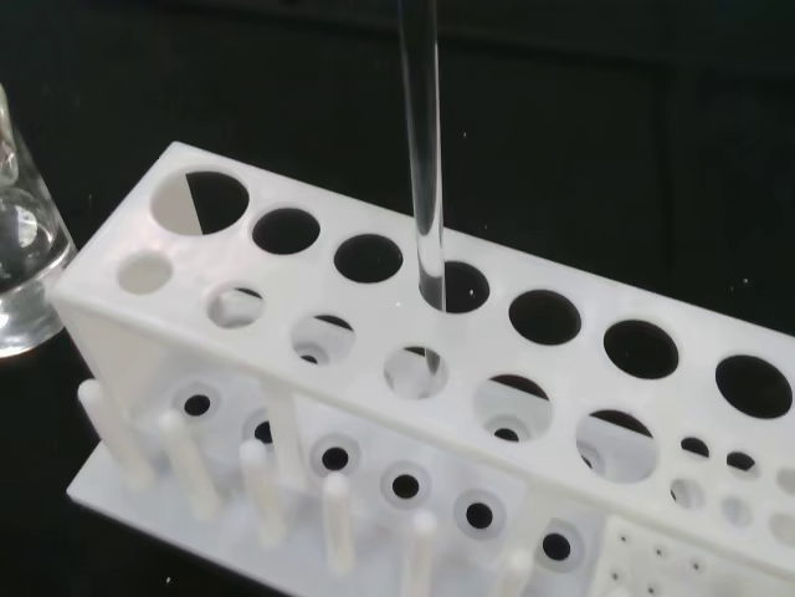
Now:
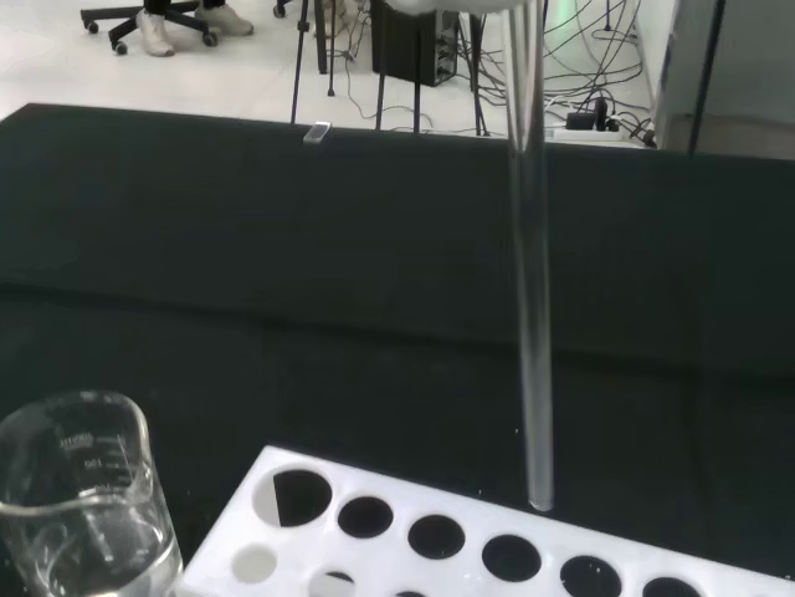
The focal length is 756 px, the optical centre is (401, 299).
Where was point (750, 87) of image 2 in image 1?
out of view
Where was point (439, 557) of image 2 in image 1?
[368, 281]
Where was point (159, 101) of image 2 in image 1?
out of view
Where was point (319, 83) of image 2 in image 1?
out of view
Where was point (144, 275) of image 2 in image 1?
out of view
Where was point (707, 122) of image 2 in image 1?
out of view
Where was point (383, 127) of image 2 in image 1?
out of view
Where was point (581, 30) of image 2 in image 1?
out of view
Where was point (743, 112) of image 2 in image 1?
out of view
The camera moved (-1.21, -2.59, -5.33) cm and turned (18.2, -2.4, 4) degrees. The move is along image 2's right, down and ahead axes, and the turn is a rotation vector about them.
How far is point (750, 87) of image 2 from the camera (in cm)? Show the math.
Match in image 1: out of view, so can't triangulate
Depth ≈ 192.5 cm
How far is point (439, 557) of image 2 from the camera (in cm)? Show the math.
Match in image 1: (368, 281)
Lens distortion: small
Without the rotation = (368, 281) rotated by (-18.2, 2.4, -4) degrees = (407, 529)
Disparity in x = 407 − 439 = -32 px
Pixels from centre = 407 − 401 = 6 px
Depth = (focal length × move right − pixels from centre × move ahead) / disparity = (756 × (-1.21) − 6 × (-5.33)) / (-32) = (-914.76 − (-31.98)) / (-32) = -882.78 / (-32) = 27.6 cm
